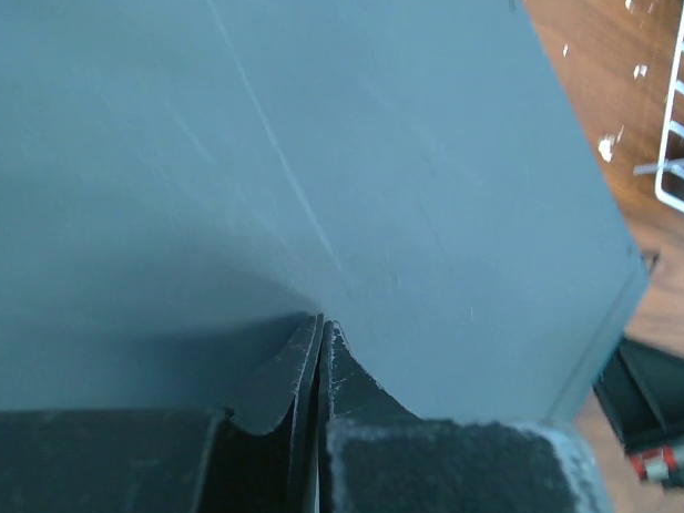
If I drew a straight line from the spot at (396,260) to the spot at (477,242), how long would it be?
A. 46 millimeters B. 95 millimeters

A

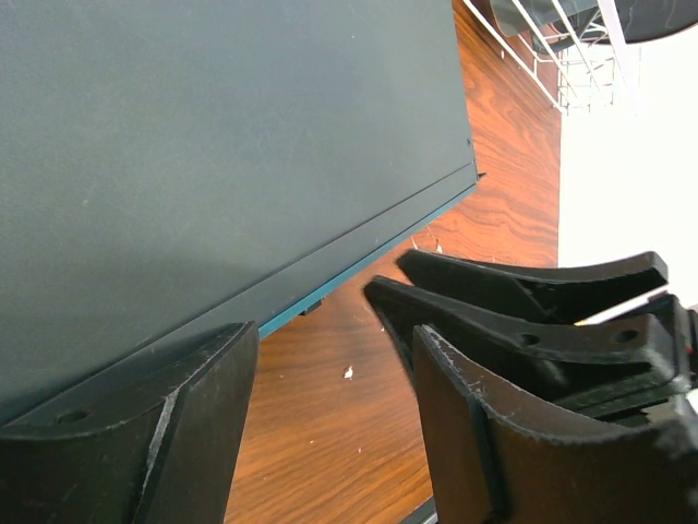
If I drew a straight line from the spot at (236,174) to the spot at (466,326), how long would it be?
A. 217 millimeters B. 107 millimeters C. 53 millimeters

B

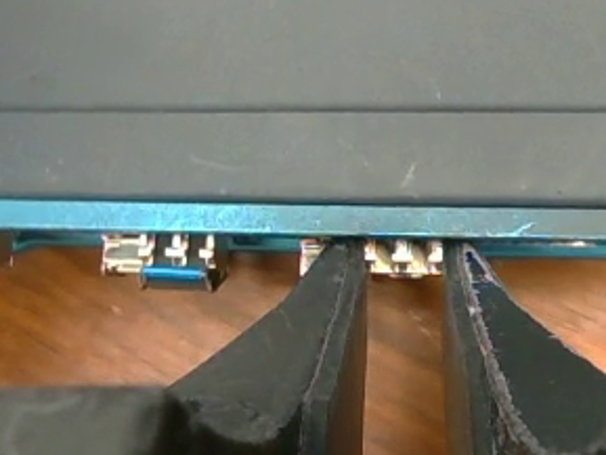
If I drew a straight line from the spot at (30,315) to the spot at (332,367), how long would it be?
A. 200 millimeters B. 120 millimeters C. 335 millimeters D. 71 millimeters

B

